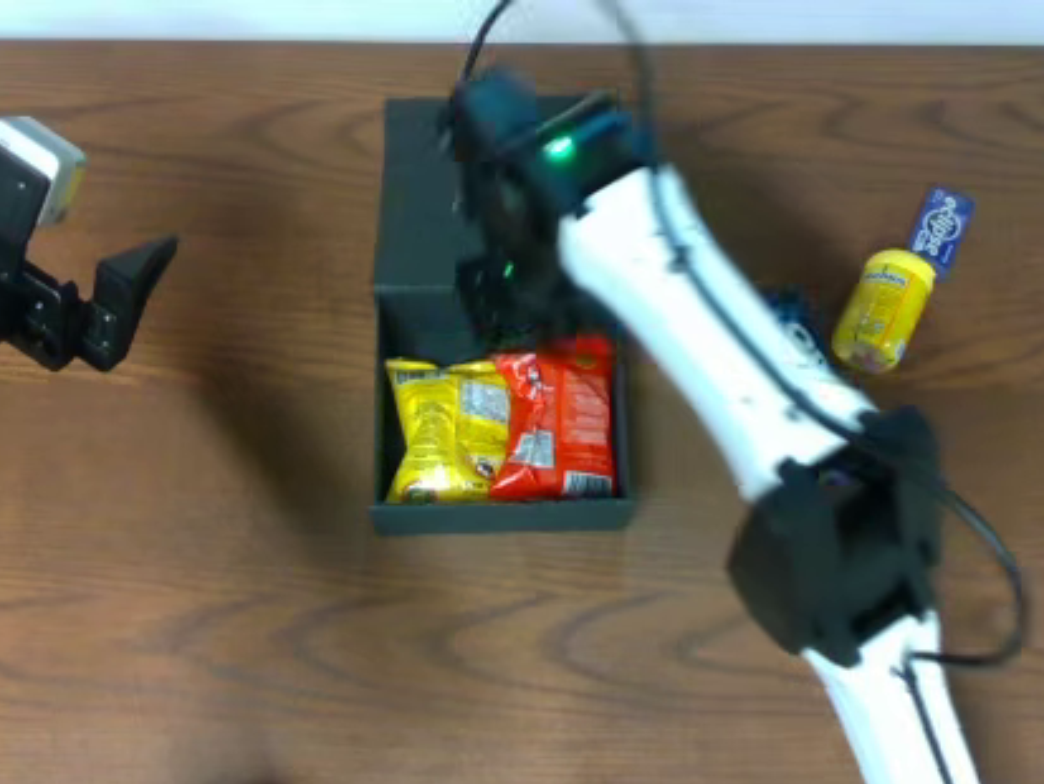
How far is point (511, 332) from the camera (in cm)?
75.8
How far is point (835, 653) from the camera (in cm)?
57.7
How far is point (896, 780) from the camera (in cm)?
62.8
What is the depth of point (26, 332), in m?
0.627
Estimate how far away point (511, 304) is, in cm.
75.5
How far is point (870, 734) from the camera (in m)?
0.619
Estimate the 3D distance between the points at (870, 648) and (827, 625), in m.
0.038
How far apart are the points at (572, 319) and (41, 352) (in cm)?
32.7
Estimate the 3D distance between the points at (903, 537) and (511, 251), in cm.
29.5
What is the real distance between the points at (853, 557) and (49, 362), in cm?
44.2
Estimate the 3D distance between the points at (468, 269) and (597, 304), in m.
0.089
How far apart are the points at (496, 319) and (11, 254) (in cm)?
29.5
